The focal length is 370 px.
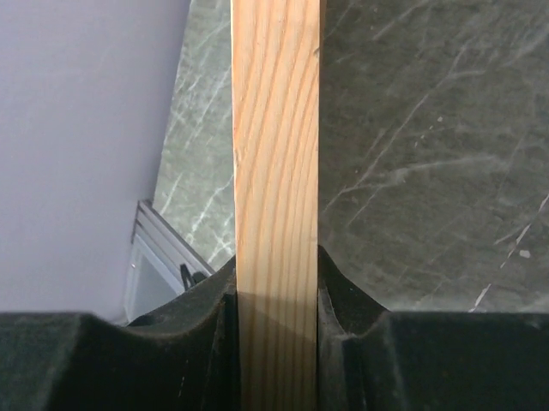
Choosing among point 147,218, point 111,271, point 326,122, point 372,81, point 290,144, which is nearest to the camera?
point 290,144

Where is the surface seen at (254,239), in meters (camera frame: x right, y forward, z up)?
(-0.005, 0.092, -0.008)

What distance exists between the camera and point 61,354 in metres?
0.033

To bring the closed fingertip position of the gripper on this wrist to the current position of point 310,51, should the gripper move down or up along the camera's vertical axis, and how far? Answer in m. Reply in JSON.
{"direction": "up", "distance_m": 0.053}

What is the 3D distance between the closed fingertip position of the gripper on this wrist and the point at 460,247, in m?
0.225

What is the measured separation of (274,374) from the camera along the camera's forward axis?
9.3cm

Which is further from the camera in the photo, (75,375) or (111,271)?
(111,271)

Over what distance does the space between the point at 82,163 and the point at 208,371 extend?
1.967 ft

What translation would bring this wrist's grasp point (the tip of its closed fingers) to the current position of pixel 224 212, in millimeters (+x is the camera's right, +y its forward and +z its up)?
(-74, 383, 8)

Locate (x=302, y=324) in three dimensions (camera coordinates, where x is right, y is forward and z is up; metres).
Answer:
(0.007, 0.092, -0.029)

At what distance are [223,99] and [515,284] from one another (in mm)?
398

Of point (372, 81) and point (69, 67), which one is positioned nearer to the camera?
point (372, 81)

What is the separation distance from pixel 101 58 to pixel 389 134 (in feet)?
1.364

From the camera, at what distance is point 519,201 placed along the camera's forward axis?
275 millimetres

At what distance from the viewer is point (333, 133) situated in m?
0.386

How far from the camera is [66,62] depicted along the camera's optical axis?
50.3 cm

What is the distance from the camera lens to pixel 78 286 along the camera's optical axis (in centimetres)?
70.0

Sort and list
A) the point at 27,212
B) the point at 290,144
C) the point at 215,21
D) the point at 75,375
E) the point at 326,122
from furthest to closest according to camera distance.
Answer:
1. the point at 27,212
2. the point at 215,21
3. the point at 326,122
4. the point at 290,144
5. the point at 75,375

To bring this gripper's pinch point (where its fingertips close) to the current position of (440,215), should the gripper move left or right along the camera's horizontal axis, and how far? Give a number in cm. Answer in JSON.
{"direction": "right", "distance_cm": 14.2}

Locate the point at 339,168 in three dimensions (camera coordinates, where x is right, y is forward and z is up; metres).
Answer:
(0.068, 0.387, 0.039)

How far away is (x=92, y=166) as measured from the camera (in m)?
0.600

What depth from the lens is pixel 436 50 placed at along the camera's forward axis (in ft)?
0.998

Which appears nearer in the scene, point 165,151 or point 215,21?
point 215,21

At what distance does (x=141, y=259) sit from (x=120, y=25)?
0.401 meters

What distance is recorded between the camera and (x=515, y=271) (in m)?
0.281

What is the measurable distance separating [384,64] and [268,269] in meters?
0.304

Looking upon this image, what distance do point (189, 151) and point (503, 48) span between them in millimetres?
431
